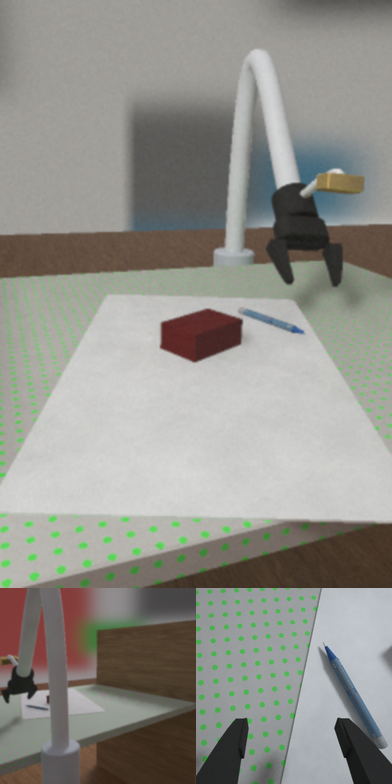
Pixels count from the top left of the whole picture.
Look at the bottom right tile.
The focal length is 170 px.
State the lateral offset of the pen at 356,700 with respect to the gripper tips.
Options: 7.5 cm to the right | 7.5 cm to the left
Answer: 7.5 cm to the right
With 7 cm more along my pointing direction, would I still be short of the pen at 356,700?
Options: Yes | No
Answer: No
